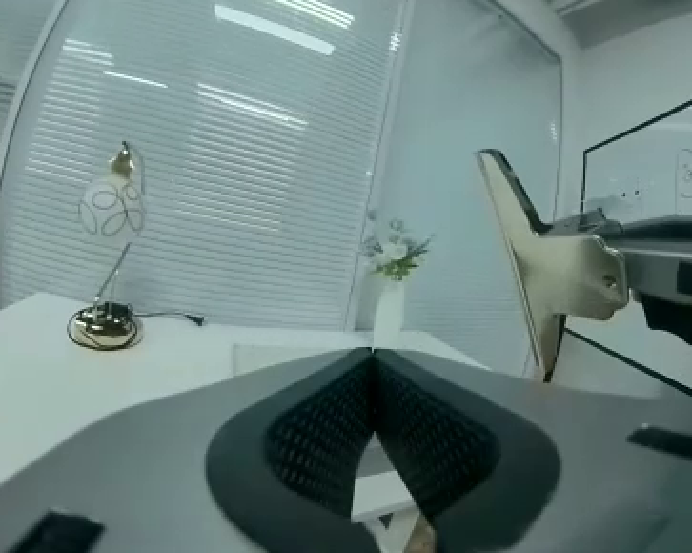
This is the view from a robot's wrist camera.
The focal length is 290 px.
camera depth of the surface at column 590, row 187 - 976mm.
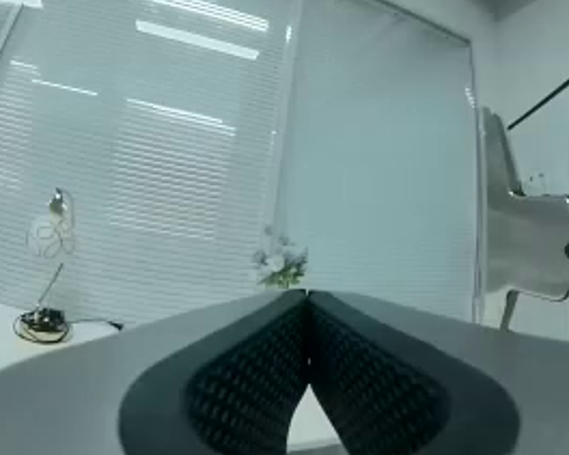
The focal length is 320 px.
camera depth of the surface at column 304, row 18 - 1117mm.
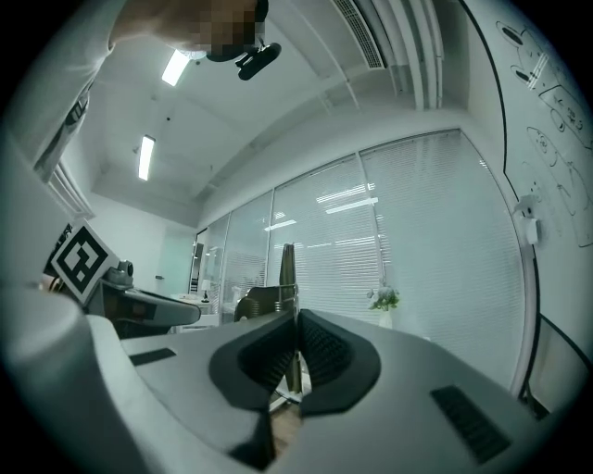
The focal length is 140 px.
camera depth of the surface at column 255, row 145 - 2069mm.
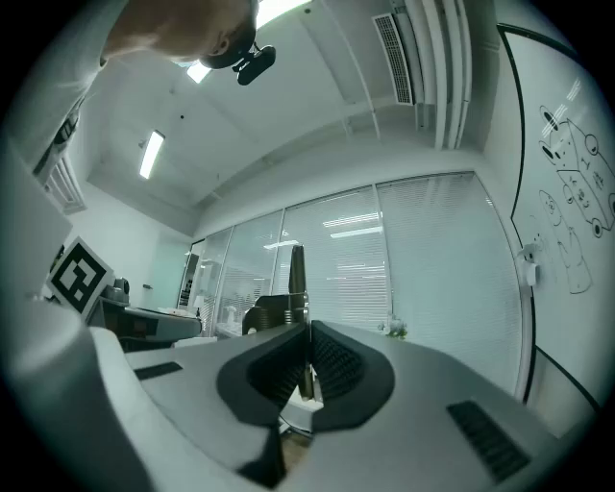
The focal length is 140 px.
camera depth of the surface at column 444, row 239 - 828mm.
